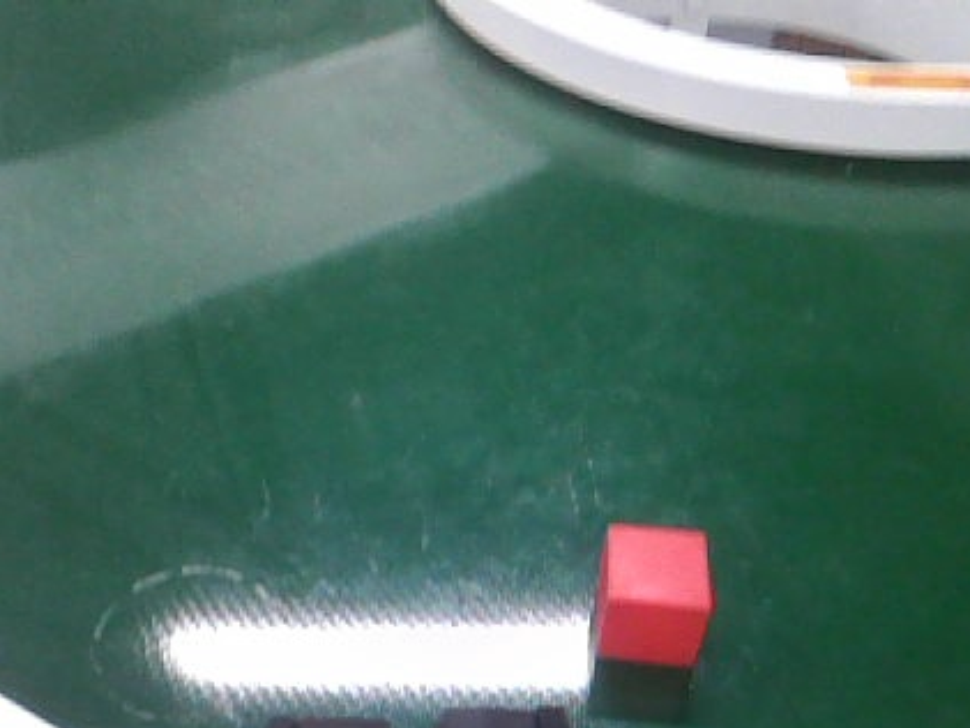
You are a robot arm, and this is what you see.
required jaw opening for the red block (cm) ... 3.6
